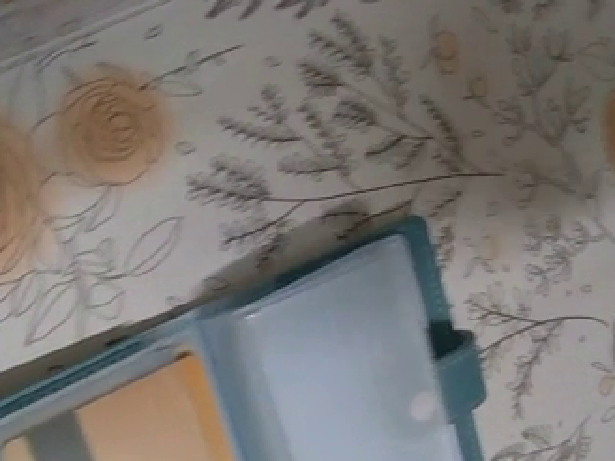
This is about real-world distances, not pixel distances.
Between the spot at (492, 362) and the spot at (488, 195), how far is it?
Answer: Around 58 millimeters, point to point.
Between the spot at (212, 2) and the spot at (370, 34), how far is it?
Answer: Around 55 millimeters, point to point.
Between the spot at (205, 242) and the spot at (512, 259), how far is it?
Answer: Around 124 millimeters, point to point.
Compute the depth of the spot at (542, 396) in camera coordinates.
Answer: Close to 275 millimeters.
Say whether the spot at (370, 34) sits closer to the lens than the spot at (212, 2) does.
Answer: nope
